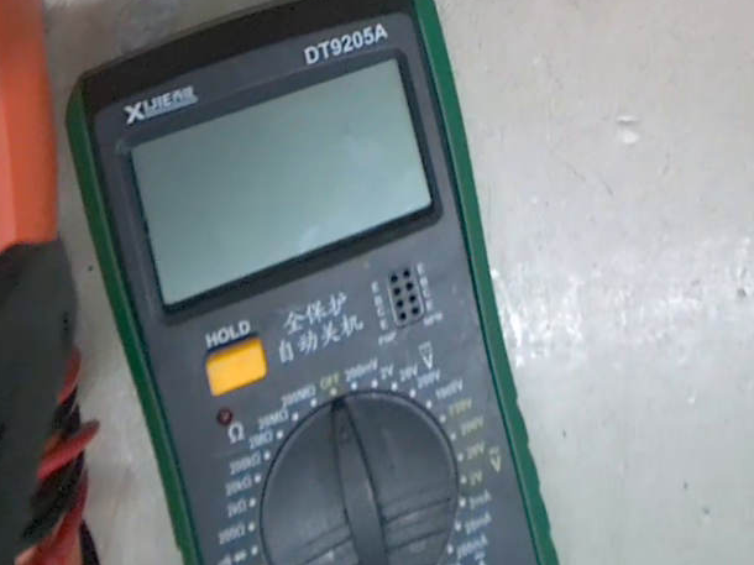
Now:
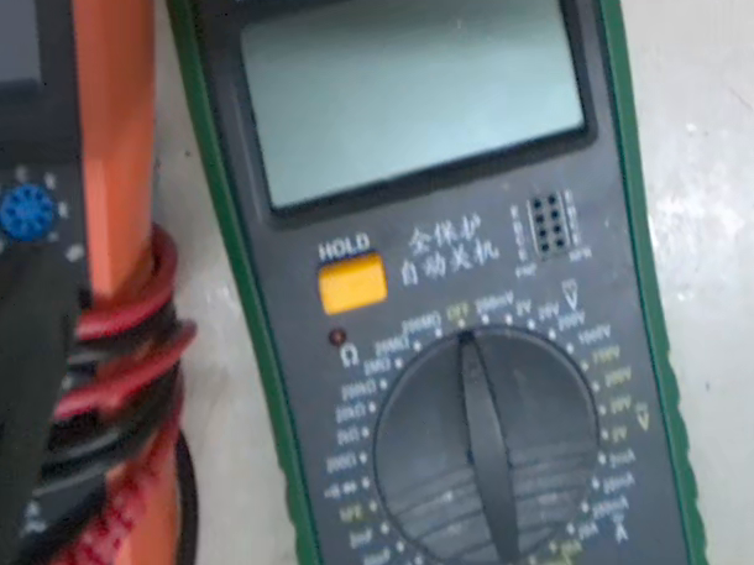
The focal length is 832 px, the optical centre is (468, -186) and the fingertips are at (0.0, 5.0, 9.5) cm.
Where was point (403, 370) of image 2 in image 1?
[284, 440]
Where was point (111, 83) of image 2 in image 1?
[20, 206]
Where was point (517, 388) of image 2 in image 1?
[385, 446]
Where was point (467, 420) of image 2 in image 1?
[342, 481]
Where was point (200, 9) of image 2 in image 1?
[97, 135]
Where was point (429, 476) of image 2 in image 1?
[311, 537]
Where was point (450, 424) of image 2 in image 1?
[327, 486]
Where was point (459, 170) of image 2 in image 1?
[325, 255]
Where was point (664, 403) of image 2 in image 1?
[514, 445]
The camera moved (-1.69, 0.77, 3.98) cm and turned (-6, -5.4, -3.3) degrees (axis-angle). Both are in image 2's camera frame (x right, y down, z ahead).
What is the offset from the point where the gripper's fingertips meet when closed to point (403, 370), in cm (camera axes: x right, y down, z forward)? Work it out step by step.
Match in image 1: (284, 440)
Lens distortion: small, but non-square pixels can throw off triangulation
Depth: about 15.6 cm
Right of the camera: about -1.2 cm
Down from the camera: about 9.8 cm
From the fingertips = (right, down, depth) - fingertips = (-1.2, 9.8, 15.6) - (0.0, 5.0, 9.5) = (-1.2, 4.8, 6.1) cm
Between the fingers? no
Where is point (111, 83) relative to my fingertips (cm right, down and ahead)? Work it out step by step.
Match in image 1: (20, 206)
Lens distortion: small, but non-square pixels can throw off triangulation
Depth: about 13.7 cm
Right of the camera: about -5.9 cm
Down from the camera: about 4.2 cm
From the fingertips = (right, down, depth) - fingertips = (-5.9, 4.2, 13.7) - (0.0, 5.0, 9.5) = (-5.9, -0.8, 4.2) cm
Between the fingers? no
